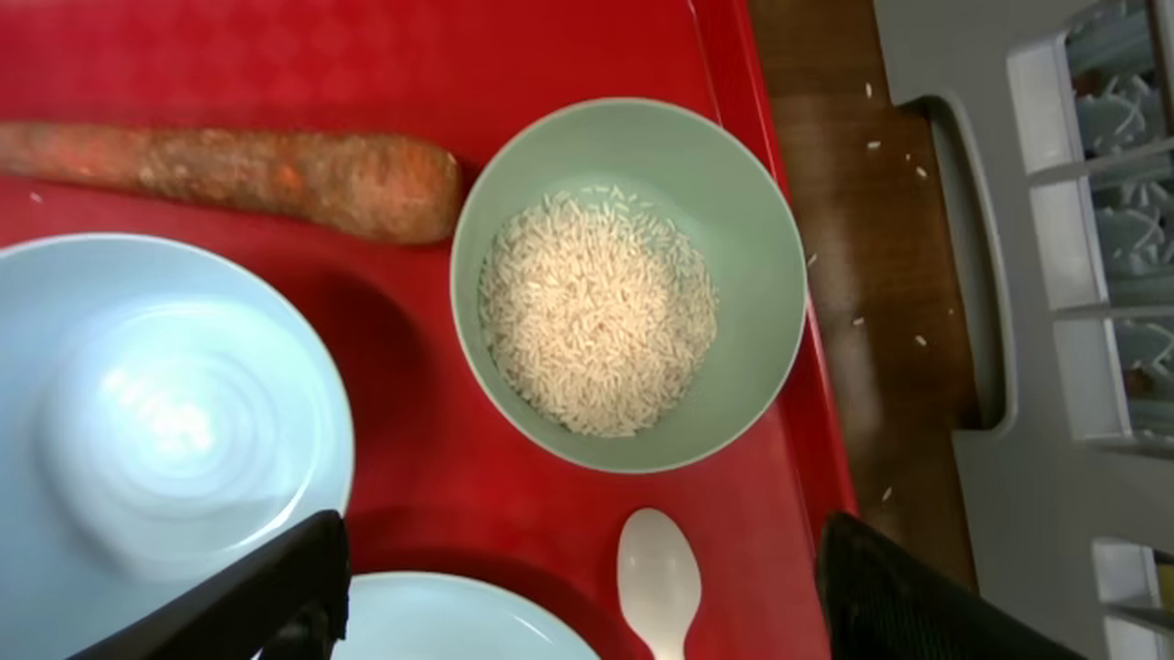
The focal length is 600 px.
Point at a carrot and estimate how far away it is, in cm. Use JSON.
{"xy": [364, 184], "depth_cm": 18.2}
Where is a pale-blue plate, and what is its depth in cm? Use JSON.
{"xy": [426, 615], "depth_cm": 21.2}
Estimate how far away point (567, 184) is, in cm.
22.1
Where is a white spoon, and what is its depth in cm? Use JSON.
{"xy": [657, 561], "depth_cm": 23.2}
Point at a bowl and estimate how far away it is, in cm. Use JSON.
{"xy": [637, 145], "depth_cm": 20.8}
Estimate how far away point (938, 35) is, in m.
0.24
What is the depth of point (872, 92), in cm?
27.2
